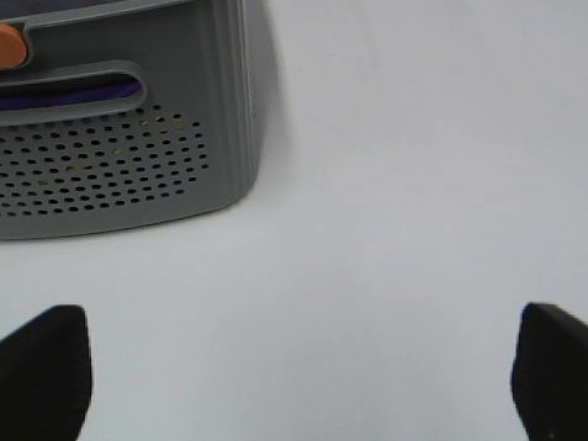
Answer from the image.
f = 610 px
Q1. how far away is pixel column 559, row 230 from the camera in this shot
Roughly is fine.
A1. 42 centimetres

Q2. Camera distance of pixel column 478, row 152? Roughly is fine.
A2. 47 centimetres

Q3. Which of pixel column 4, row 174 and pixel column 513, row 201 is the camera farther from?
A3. Pixel column 513, row 201

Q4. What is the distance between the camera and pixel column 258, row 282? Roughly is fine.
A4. 41 centimetres

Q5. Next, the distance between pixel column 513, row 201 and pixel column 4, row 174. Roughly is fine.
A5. 34 centimetres

